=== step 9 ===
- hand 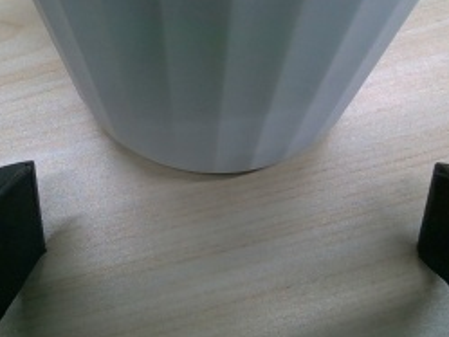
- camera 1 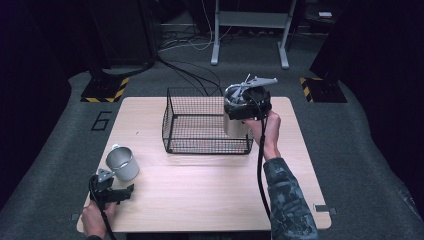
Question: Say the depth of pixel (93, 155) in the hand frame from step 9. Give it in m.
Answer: Roughly 0.107m.

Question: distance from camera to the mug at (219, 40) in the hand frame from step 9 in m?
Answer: Roughly 0.059m.

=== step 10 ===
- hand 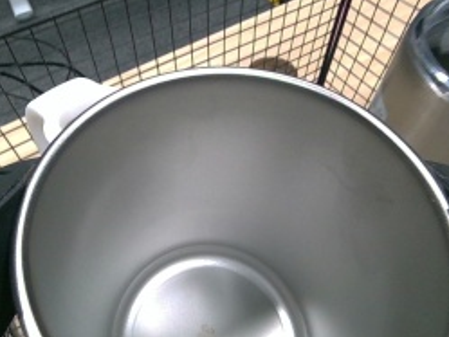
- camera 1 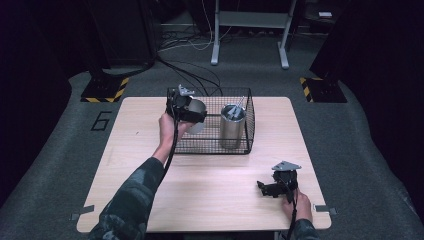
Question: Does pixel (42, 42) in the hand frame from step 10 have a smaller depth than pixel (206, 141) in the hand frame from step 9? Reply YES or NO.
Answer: NO.

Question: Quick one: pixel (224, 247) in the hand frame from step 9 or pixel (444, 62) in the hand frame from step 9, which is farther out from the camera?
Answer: Pixel (444, 62) in the hand frame from step 9.

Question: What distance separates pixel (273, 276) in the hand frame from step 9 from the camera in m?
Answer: Roughly 0.097m.

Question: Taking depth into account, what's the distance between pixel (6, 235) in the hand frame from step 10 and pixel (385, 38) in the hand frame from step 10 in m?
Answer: Roughly 0.443m.

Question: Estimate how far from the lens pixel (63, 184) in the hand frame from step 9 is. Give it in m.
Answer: Roughly 0.103m.

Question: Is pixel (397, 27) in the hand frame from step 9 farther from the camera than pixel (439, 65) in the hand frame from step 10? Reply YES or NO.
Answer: NO.

